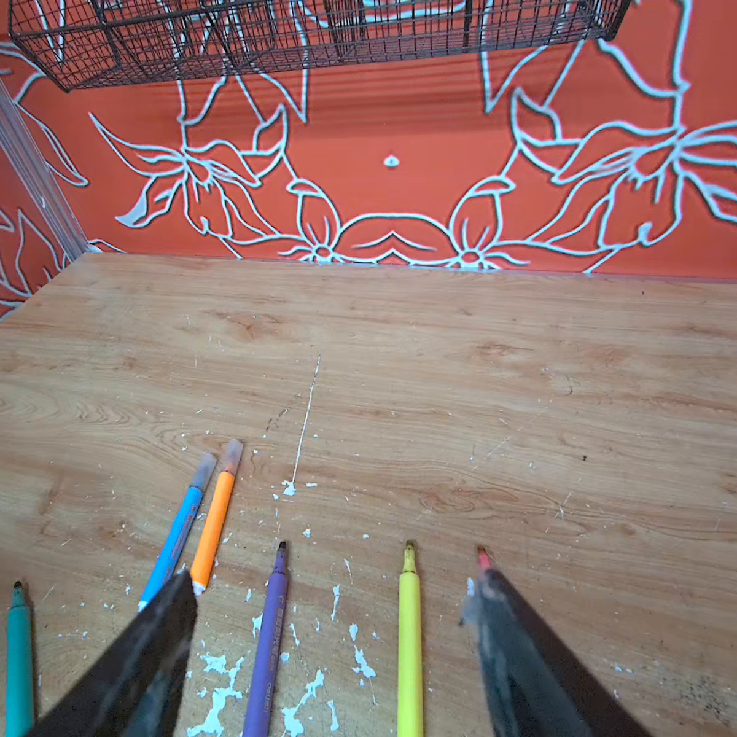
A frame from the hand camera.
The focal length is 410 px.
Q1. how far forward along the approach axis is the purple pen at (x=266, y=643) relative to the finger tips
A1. That'd be 11.2 centimetres.

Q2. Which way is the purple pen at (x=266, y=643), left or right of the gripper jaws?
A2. Going by the photo, left.

